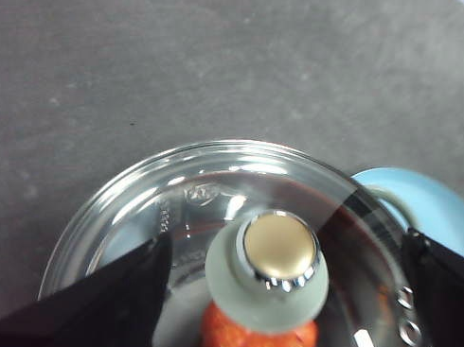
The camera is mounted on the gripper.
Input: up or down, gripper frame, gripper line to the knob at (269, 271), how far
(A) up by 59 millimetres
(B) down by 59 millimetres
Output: (B) down by 59 millimetres
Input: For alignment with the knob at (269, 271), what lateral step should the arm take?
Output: Left by 9 millimetres.
